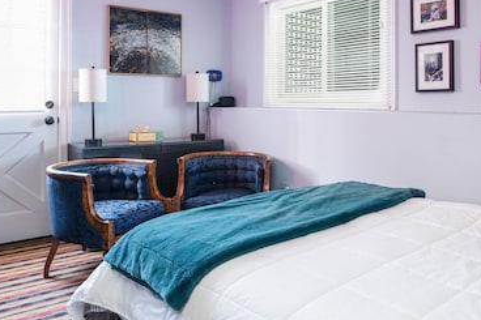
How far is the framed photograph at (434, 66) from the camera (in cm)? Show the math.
Edge pixels: (434, 41), (434, 92)
True size ≈ 34.4 cm
Size in the image = 92 - 41 = 51 px
Focal length ≈ 430 px
Distance from the camera = focal length · true size / size in the image = 430 · 34.4 / 51 = 290.0 cm
